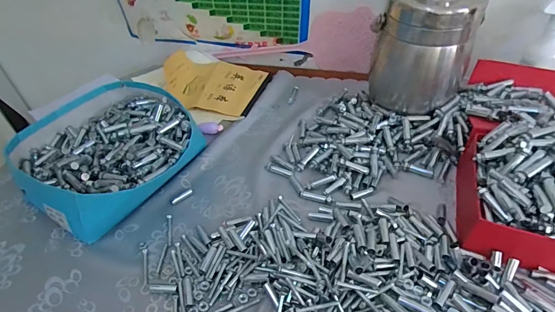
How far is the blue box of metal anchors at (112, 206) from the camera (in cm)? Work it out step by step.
Opposite edges: (32, 205), (167, 91)
Real size ≈ 30.7 cm
Apparent size = sqrt((167 - 32)^2 + (205 - 91)^2) = 177 px
Focal length ≈ 360 px
Depth = focal length * real size / apparent size = 360 * 30.7 / 177 = 62.4 cm
